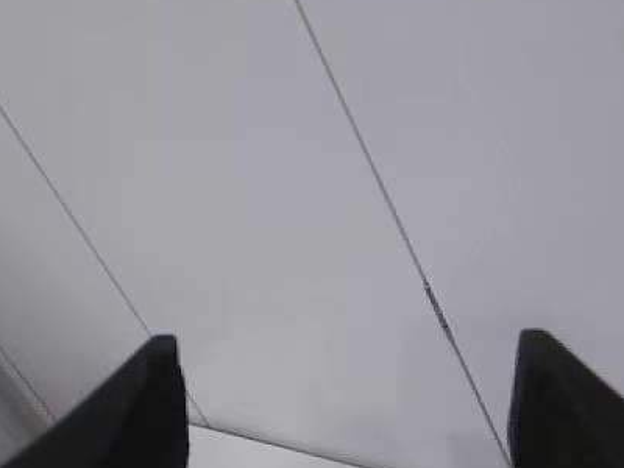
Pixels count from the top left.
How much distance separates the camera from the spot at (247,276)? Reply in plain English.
From the lens, the spot at (247,276) is about 0.630 m away.
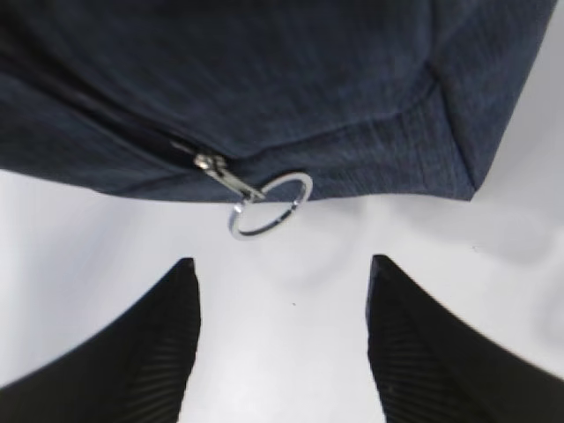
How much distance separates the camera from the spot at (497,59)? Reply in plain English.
From the lens, the spot at (497,59) is about 0.097 m away.
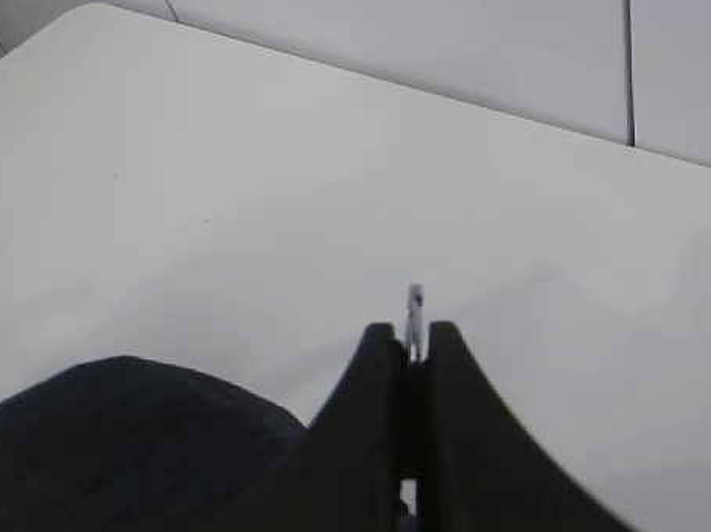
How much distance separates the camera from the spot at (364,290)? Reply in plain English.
From the lens, the spot at (364,290) is about 0.396 m away.
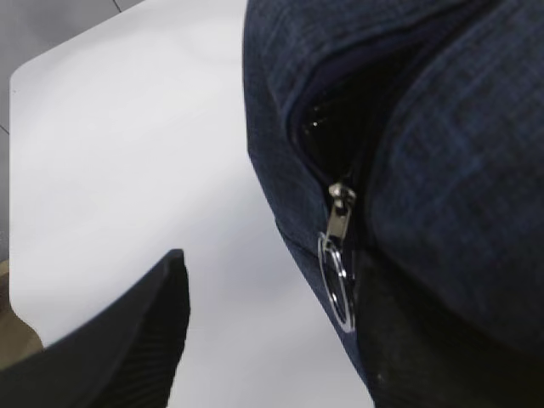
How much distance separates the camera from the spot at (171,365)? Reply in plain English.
From the lens, the spot at (171,365) is about 0.102 m away.
